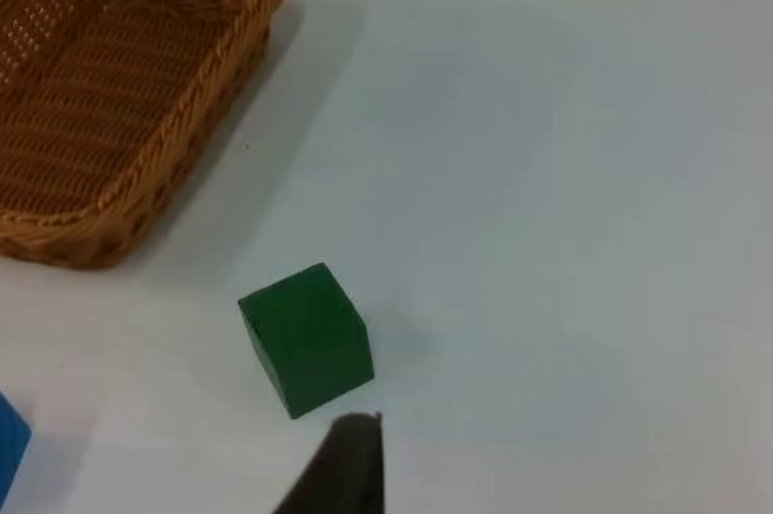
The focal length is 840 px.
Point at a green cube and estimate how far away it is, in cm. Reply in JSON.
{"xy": [305, 339], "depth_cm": 40.7}
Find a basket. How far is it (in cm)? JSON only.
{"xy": [116, 79], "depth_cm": 59.7}
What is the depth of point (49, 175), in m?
0.539
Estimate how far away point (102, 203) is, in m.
0.443
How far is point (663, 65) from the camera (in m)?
0.599
